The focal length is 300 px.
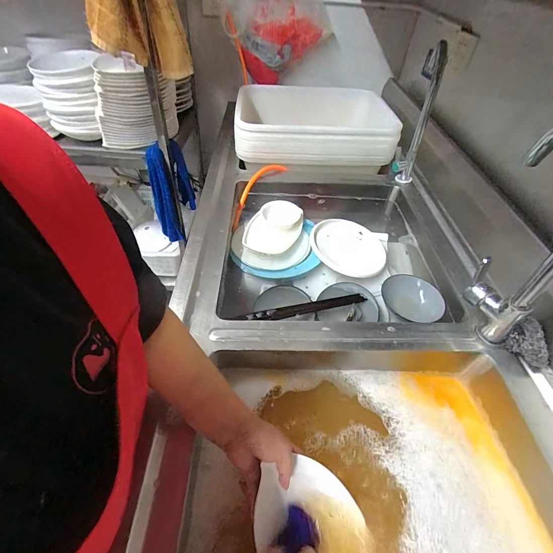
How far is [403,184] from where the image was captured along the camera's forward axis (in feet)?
3.019

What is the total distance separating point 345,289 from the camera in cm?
68.2

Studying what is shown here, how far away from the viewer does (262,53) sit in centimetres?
116.2

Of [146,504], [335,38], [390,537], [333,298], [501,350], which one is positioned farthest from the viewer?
[335,38]

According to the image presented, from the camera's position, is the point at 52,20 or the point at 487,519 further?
the point at 52,20

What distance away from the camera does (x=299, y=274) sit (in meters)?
0.735

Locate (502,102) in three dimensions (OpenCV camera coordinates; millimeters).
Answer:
(730, -562, 965)

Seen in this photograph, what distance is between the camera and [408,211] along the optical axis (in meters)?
0.898

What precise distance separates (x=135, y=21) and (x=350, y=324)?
92.3cm

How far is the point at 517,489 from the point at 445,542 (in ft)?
0.486

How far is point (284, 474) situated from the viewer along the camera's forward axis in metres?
0.404

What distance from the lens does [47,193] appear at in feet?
0.693

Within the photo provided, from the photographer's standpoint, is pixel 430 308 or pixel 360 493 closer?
pixel 360 493

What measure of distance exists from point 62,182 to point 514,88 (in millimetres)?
1210

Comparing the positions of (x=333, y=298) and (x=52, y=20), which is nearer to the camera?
(x=333, y=298)

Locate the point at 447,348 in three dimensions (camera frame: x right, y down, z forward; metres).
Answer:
(0.307, 0.129, 0.536)

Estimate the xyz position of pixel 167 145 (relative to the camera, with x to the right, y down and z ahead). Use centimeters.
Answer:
(-36.9, -44.5, 101.7)

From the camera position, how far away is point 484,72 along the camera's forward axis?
0.869m

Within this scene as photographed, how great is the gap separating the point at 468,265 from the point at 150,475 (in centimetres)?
71.1

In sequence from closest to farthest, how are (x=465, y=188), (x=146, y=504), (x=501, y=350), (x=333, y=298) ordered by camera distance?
(x=146, y=504)
(x=501, y=350)
(x=333, y=298)
(x=465, y=188)

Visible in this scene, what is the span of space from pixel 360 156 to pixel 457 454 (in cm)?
82.2

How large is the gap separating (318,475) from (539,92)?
119.5 centimetres

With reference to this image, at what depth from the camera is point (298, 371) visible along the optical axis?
58.6 centimetres
